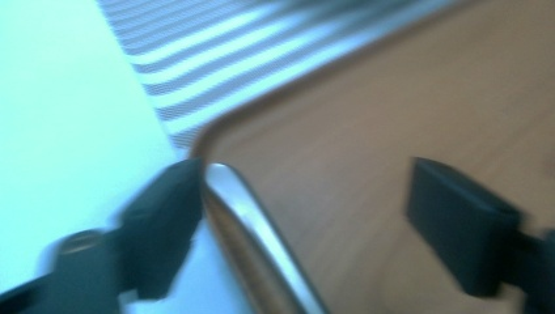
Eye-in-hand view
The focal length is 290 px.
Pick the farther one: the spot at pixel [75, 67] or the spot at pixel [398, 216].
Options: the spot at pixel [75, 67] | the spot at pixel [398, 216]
the spot at pixel [75, 67]
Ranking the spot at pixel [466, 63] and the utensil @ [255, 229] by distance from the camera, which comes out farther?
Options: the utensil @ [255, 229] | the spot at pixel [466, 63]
the spot at pixel [466, 63]
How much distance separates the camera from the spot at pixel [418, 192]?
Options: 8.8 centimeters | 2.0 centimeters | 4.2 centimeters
8.8 centimeters
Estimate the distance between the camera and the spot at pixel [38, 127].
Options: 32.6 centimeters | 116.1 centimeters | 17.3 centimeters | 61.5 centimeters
17.3 centimeters
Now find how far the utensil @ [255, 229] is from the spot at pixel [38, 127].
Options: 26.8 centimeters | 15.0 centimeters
15.0 centimeters
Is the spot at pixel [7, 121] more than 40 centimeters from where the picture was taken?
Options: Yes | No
No
